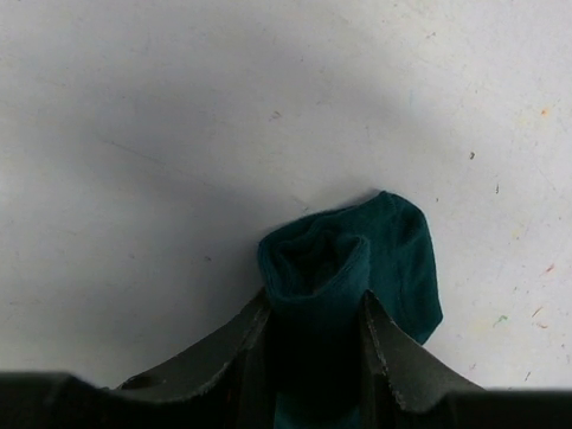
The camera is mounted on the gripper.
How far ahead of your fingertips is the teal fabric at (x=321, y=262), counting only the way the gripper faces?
0.012 meters

